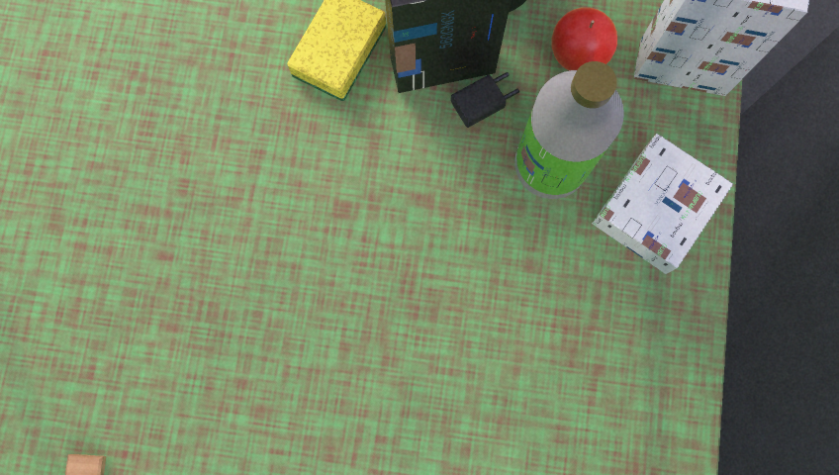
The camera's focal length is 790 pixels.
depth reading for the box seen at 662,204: 697 millimetres
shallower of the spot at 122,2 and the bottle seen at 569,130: The bottle seen at 569,130
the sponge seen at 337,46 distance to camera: 735 millimetres
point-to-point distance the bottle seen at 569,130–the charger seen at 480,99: 162 millimetres
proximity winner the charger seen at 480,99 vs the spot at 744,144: The charger seen at 480,99
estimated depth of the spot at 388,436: 690 millimetres
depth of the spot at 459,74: 742 millimetres
